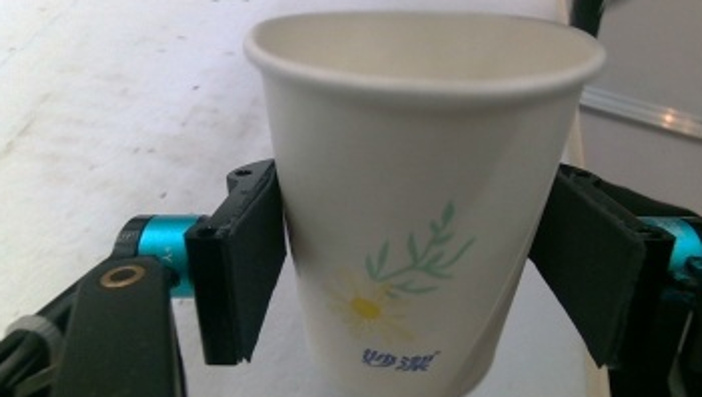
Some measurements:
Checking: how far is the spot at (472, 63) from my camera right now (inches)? Approximately 3.9 inches.
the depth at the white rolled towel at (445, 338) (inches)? The camera can't see the white rolled towel from here.
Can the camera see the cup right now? Yes.
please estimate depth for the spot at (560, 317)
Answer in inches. Approximately 6.8 inches.
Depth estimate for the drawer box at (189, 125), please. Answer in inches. I can't tell, because I don't see any drawer box.
